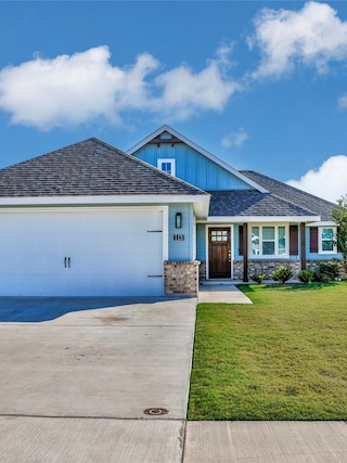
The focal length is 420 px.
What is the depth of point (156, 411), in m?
3.79
